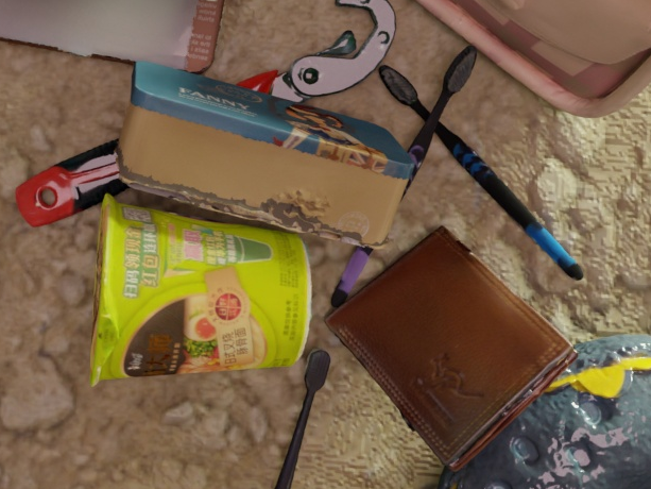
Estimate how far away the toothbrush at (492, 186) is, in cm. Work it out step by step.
Edge pixels: (380, 67), (583, 277)
Physical span across the line of sight ~ 18.8 cm
Apparent span = sqrt((583 - 380)**2 + (277 - 67)**2) = 292 px
Focal length ~ 970 px
Depth = focal length * physical span / apparent span = 970 * 18.8 / 292 = 62.5 cm
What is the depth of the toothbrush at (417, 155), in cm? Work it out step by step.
Edge pixels: (472, 47), (336, 308)
Physical span across the line of sight ~ 18.6 cm
Apparent span = sqrt((472 - 336)**2 + (308 - 47)**2) = 294 px
Depth = focal length * physical span / apparent span = 970 * 18.6 / 294 = 61.4 cm
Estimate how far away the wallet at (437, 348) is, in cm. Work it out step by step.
Edge pixels: (384, 269), (516, 417)
Physical span across the line of sight ~ 11.9 cm
Apparent span = sqrt((516 - 384)**2 + (417 - 269)**2) = 198 px
Depth = focal length * physical span / apparent span = 970 * 11.9 / 198 = 58.3 cm
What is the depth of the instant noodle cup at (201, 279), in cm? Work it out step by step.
Edge pixels: (95, 290), (310, 290)
Physical span across the line of sight ~ 12.8 cm
Apparent span = 310 - 95 = 215 px
Depth = focal length * physical span / apparent span = 970 * 12.8 / 215 = 57.7 cm
